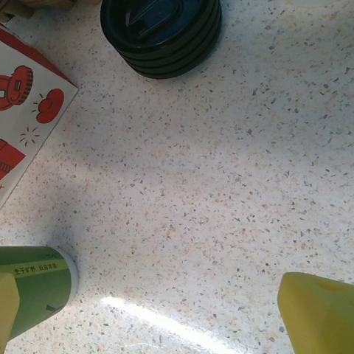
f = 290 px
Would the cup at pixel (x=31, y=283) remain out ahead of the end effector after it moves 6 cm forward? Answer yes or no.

Yes

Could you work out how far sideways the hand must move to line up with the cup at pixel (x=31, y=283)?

Left 4 in

